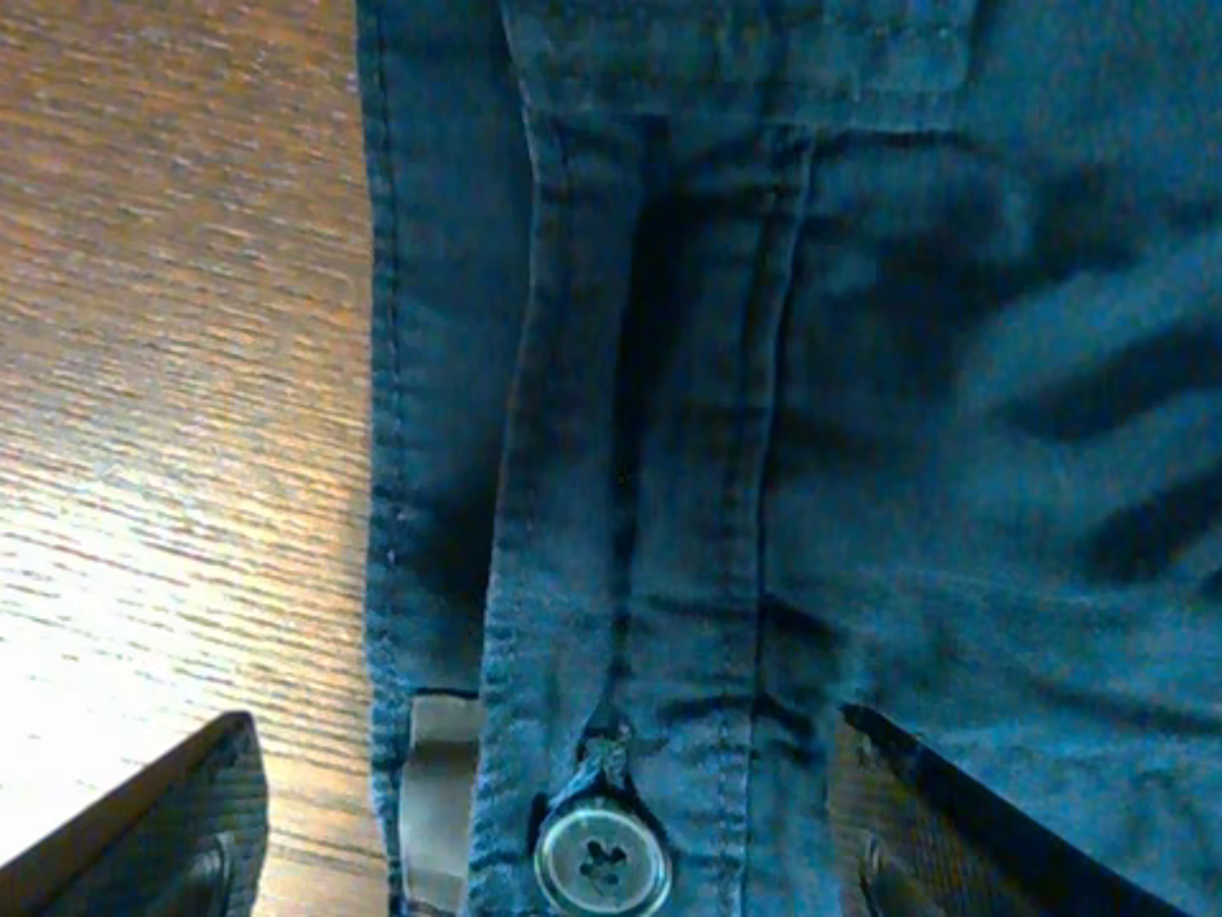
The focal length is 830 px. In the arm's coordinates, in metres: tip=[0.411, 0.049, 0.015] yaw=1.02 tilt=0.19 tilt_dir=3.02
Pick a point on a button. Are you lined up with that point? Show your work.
Button: at (604, 869)
Where the gripper would land: (556, 679)
Error right in the image ≈ 0.007 m
Error up in the image ≈ -0.029 m
Image right, in the arm's axes = (cos(yaw), sin(yaw)) = (cos(1.02), sin(1.02)) = (0.523, 0.852)
Image up, in the arm's axes = (-sin(yaw), cos(yaw)) = (-0.852, 0.523)
Move = error right × image right + error up × image up = 0.007 × (0.523, 0.852) + (-0.029) × (-0.852, 0.523) = (0.028, -0.009) m
New position = tip + move = (0.411, 0.049) + (0.028, -0.009) = (0.439, 0.040) m
Distance to move = √(0.028² + (-0.009)²) = 0.029 m
Lined up (within 0.02 m)? 0.029 ≥ 0.02, so no
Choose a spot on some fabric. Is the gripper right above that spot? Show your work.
Fabric: at (869, 278)
Where the gripper would land: (556, 679)
Error right in the image ≈ 0.036 m
Error up in the image ≈ 0.053 m
Image right, in the arm's axes = (cos(yaw), sin(yaw)) = (cos(1.02), sin(1.02)) = (0.523, 0.852)
Image up, in the arm's axes = (-sin(yaw), cos(yaw)) = (-0.852, 0.523)
Move = error right × image right + error up × image up = 0.036 × (0.523, 0.852) + 0.053 × (-0.852, 0.523) = (-0.026, 0.058) m
New position = tip + move = (0.411, 0.049) + (-0.026, 0.058) = (0.385, 0.107) m
Distance to move = √((-0.026)² + 0.058²) = 0.064 m
Lined up (within 0.02 m)? 0.064 ≥ 0.02, so no
